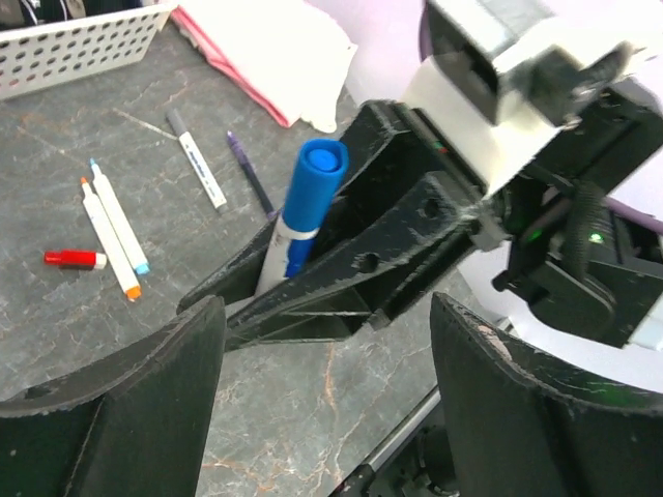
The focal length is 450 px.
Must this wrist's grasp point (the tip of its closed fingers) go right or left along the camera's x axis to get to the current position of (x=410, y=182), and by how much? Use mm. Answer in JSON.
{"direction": "right", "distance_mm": 34}

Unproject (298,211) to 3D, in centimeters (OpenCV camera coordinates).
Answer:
(-1.1, -1.3, 15.3)

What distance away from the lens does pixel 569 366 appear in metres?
0.089

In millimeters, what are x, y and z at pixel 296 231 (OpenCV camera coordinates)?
(-13, -6, 161)

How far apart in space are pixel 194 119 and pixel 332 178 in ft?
1.311

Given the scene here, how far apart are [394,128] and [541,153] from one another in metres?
0.087

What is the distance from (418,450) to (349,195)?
13.95 inches

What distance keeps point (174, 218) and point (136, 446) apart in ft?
1.181

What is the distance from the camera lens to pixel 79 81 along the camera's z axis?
422 mm

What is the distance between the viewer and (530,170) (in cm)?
22.1

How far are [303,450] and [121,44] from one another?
409 millimetres

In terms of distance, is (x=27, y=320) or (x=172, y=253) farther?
(x=172, y=253)

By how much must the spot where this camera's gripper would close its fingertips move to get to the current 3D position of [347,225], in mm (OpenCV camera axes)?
(8, -29, 52)

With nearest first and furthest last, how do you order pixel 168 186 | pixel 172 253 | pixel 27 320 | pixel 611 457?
pixel 611 457
pixel 27 320
pixel 172 253
pixel 168 186

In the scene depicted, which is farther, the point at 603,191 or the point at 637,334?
the point at 637,334

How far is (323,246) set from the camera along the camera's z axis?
0.662ft

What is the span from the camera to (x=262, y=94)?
1.813 feet

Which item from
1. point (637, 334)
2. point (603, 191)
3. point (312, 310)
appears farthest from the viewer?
point (637, 334)

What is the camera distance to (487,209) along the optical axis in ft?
0.558

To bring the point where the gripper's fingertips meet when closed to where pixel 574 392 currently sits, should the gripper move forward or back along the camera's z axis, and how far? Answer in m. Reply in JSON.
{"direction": "back", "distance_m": 0.079}

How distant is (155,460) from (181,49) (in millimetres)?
540

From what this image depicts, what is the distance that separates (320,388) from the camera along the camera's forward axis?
0.430 meters

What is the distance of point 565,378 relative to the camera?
7.9 centimetres

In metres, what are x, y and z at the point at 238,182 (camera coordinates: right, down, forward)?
(-0.101, -0.071, 0.487)

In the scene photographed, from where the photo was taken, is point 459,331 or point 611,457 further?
point 459,331

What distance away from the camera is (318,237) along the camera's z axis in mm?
197

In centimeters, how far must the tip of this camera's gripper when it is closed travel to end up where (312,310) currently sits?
4.8
